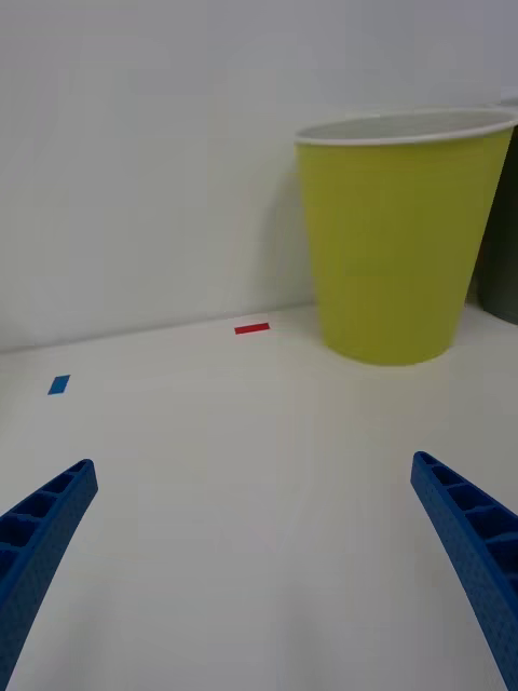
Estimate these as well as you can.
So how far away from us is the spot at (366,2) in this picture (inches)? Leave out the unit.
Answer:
16.9
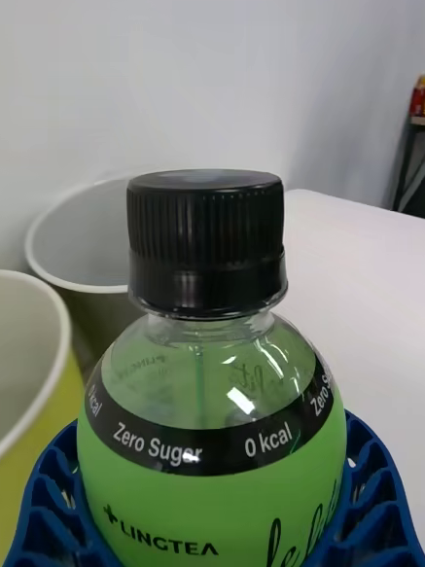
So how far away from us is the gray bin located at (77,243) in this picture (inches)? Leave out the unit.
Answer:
16.8
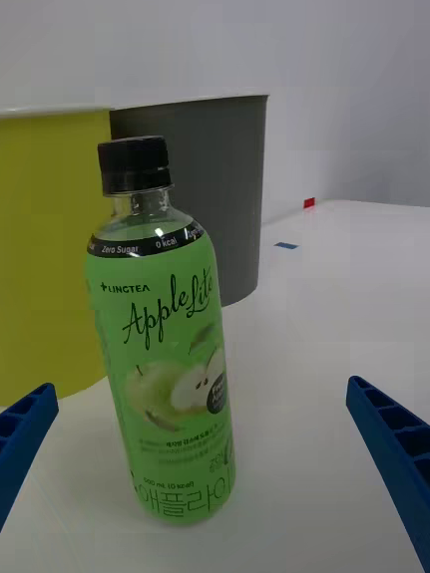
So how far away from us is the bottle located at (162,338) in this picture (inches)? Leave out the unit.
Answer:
6.8
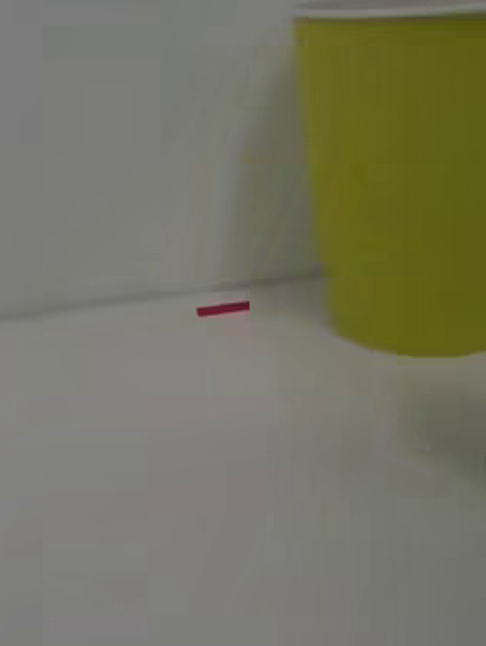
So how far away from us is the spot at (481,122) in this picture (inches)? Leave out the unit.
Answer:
17.2
